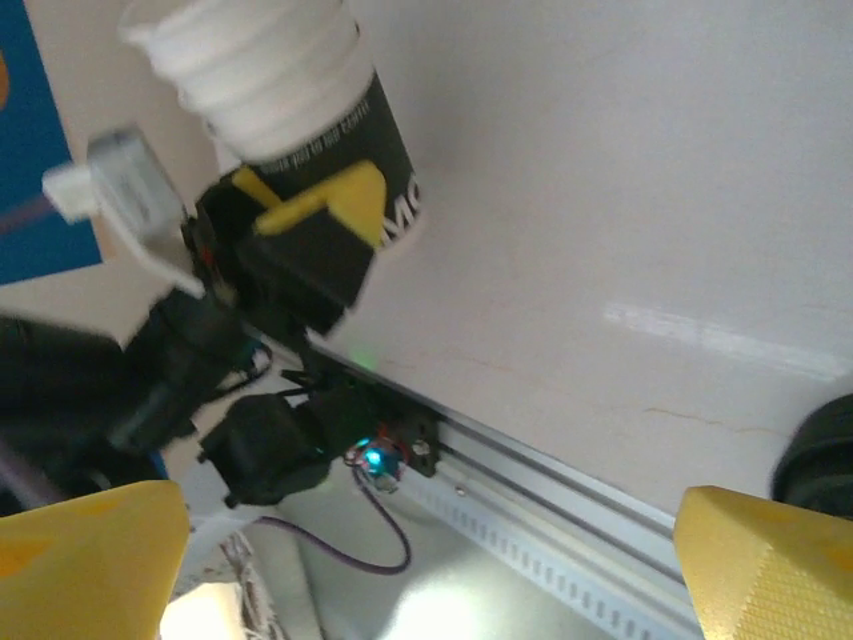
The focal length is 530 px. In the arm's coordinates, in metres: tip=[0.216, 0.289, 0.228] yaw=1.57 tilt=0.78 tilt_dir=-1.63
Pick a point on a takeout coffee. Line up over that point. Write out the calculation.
Takeout coffee: pixel (273, 80)
Going straight down, the gripper lands at: (771, 254)
Gap right in the image: about -0.155 m
Gap up in the image: about 0.071 m
Image right, in the arm's axes = (cos(yaw), sin(yaw)) = (cos(1.57), sin(1.57)) = (0.001, 1.000)
Image up, in the arm's axes = (-sin(yaw), cos(yaw)) = (-1.000, 0.001)
Move = gap right * image right + gap up * image up = -0.155 * (0.001, 1.000) + 0.071 * (-1.000, 0.001) = (-0.071, -0.155) m
Target = tip + move = (0.216, 0.289) + (-0.071, -0.155) = (0.145, 0.134) m
Distance to move = sqrt((-0.071)^2 + (-0.155)^2) = 0.170 m
Lined up before the move (within 0.02 m)? 0.170 >= 0.02, so no
